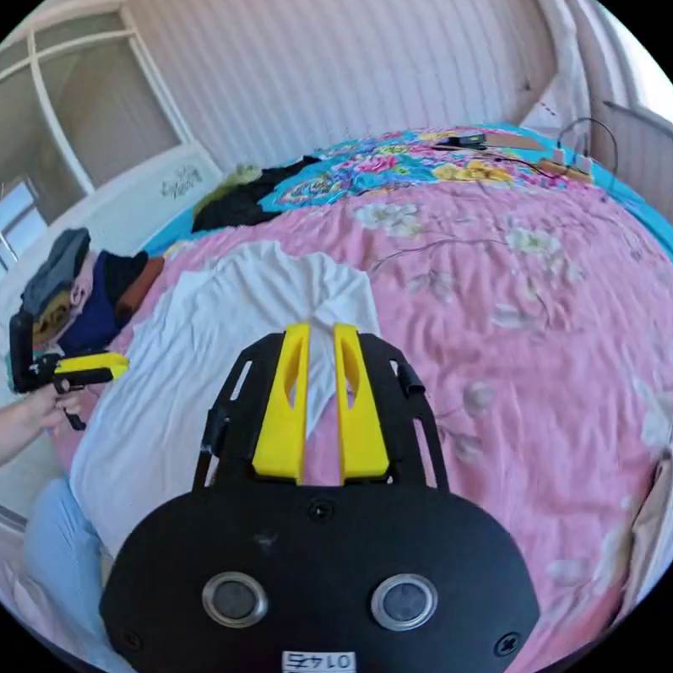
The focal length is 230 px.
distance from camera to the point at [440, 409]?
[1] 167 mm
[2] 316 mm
[1]

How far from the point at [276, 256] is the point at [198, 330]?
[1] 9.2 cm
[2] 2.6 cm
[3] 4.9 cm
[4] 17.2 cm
[4]

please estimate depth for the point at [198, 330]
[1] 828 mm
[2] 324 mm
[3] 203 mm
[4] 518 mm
[2]

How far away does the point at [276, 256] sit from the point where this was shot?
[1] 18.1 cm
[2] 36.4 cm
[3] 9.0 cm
[2]

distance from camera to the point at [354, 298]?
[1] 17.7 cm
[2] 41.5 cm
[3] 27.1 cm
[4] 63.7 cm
[3]

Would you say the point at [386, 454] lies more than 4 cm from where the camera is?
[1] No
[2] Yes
[2]

